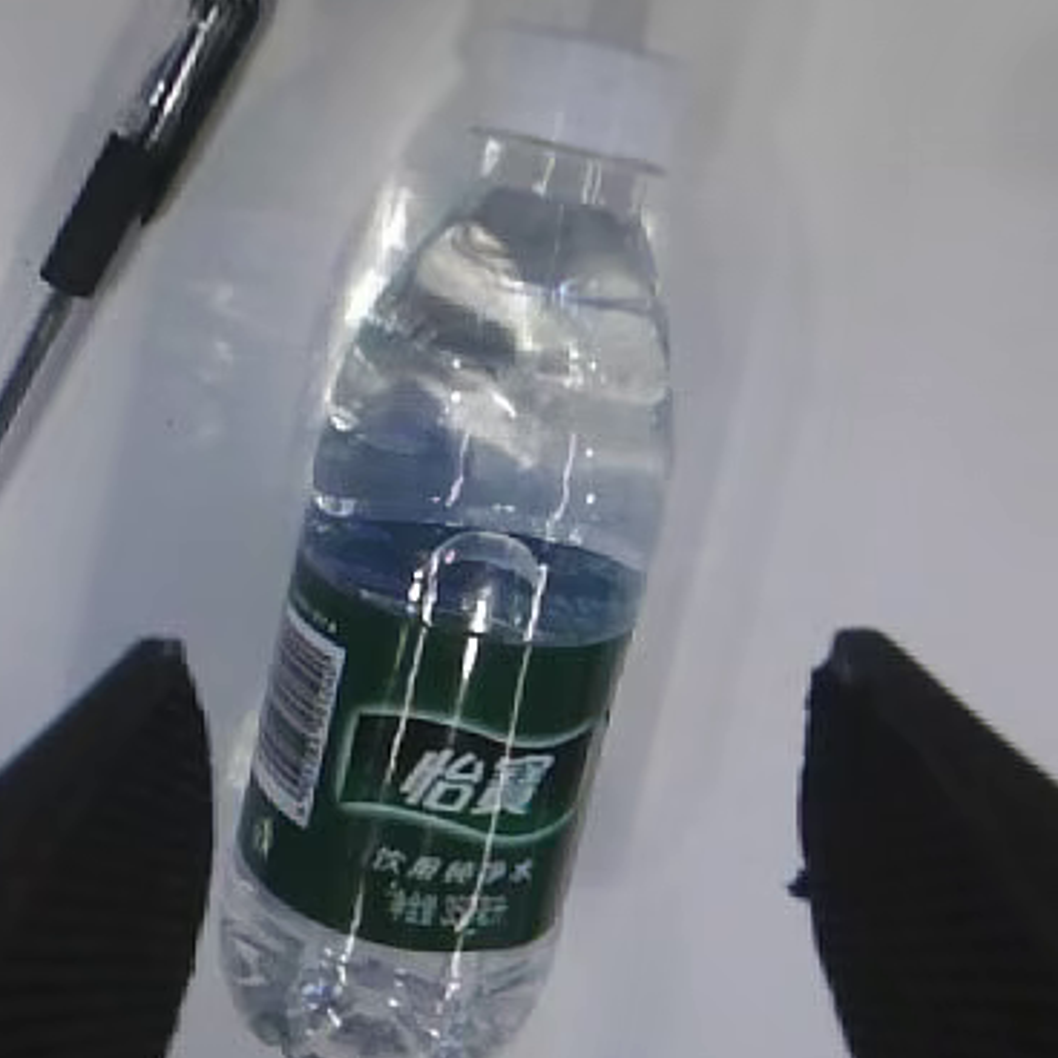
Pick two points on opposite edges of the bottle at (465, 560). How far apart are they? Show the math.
Actual span ≈ 5.6 cm
Edges: (307, 521), (636, 603)
Apparent span = √((636 − 307)² + (603 − 521)²) = 339 px
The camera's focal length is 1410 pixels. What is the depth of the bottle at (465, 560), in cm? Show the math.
Depth = focal length × actual span ÷ apparent span = 1410 × 5.6 ÷ 339 = 23.3 cm
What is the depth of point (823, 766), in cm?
11.3
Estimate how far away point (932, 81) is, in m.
0.263
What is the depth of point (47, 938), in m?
0.081
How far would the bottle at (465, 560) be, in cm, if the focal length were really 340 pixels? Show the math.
Depth = focal length × actual span ÷ apparent span = 340 × 5.6 ÷ 339 = 5.6 cm
